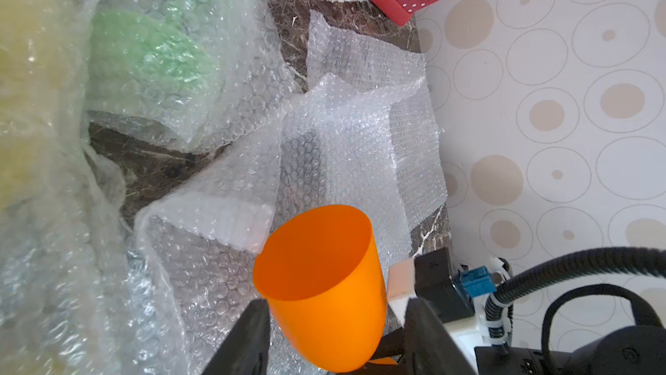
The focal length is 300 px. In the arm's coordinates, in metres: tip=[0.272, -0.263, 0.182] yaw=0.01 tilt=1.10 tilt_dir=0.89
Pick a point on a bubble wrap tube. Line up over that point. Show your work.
Bubble wrap tube: pixel (192, 79)
Going straight down, the gripper lands at: (132, 278)
Error right in the image: about -0.015 m (measured parallel to the ground, though from here the point appears right of the landing spot)
Error up in the image: about 0.101 m
Image right, in the arm's axes = (cos(yaw), sin(yaw)) = (cos(0.01), sin(0.01)) = (1.000, 0.010)
Image up, in the arm's axes = (-sin(yaw), cos(yaw)) = (-0.010, 1.000)
Move = error right * image right + error up * image up = -0.015 * (1.000, 0.010) + 0.101 * (-0.010, 1.000) = (-0.016, 0.101) m
New position = tip + move = (0.272, -0.263) + (-0.016, 0.101) = (0.256, -0.162) m
Distance to move = sqrt((-0.016)^2 + 0.101^2) = 0.102 m
Lined up already (within 0.02 m)? 0.102 >= 0.02, so no
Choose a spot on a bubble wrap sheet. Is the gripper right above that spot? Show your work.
Bubble wrap sheet: pixel (361, 59)
Going straight down, the gripper lands at: (132, 278)
Error right in the image: about 0.259 m
Error up in the image: about 0.269 m
Image right, in the arm's axes = (cos(yaw), sin(yaw)) = (cos(0.01), sin(0.01)) = (1.000, 0.010)
Image up, in the arm's axes = (-sin(yaw), cos(yaw)) = (-0.010, 1.000)
Move = error right * image right + error up * image up = 0.259 * (1.000, 0.010) + 0.269 * (-0.010, 1.000) = (0.256, 0.272) m
New position = tip + move = (0.272, -0.263) + (0.256, 0.272) = (0.528, 0.009) m
Distance to move = sqrt(0.256^2 + 0.272^2) = 0.374 m
Lined up (within 0.02 m)? 0.374 >= 0.02, so no
